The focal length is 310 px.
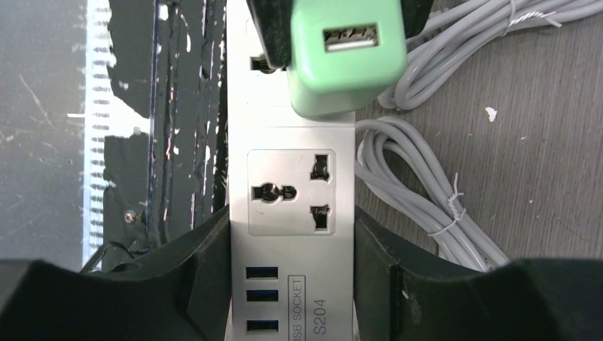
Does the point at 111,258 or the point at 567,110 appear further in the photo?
the point at 111,258

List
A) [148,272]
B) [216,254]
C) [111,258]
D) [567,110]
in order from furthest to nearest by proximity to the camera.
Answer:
[111,258] → [567,110] → [216,254] → [148,272]

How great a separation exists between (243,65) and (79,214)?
0.834ft

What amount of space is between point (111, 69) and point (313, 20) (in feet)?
0.845

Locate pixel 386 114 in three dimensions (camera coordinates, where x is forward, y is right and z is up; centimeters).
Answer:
(22.7, 6.5, 4.4)

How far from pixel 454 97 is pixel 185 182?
220mm

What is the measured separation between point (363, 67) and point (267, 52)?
0.079 ft

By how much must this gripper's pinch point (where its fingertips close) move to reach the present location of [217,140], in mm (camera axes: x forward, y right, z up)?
(103, -62, 46)

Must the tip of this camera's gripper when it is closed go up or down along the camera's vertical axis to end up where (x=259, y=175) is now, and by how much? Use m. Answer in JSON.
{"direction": "up", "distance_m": 0.018}

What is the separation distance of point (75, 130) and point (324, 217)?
264 millimetres

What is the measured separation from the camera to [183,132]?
25.6 cm

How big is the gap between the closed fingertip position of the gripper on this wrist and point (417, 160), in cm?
11.1

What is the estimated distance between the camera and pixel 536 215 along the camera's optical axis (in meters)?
0.214

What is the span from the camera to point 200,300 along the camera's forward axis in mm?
90

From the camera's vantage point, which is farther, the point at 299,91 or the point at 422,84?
the point at 422,84

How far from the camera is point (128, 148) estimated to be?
10.37 inches

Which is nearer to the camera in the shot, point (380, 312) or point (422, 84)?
point (380, 312)

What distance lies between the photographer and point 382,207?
23.3 centimetres

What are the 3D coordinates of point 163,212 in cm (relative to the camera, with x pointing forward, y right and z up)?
(26.5, -11.6, -3.3)

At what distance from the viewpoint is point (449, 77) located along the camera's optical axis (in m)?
0.216

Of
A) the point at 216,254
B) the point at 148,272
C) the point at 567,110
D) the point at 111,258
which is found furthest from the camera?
the point at 111,258

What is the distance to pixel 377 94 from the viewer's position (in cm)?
7.7

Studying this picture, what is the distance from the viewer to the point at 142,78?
25.6cm

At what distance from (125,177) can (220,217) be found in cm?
18.8

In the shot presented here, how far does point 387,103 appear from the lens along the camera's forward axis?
225mm

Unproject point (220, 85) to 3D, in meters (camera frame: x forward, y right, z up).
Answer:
(0.247, -0.063, 0.071)

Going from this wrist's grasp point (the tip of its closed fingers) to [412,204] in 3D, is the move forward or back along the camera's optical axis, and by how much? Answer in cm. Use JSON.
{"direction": "forward", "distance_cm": 5.7}
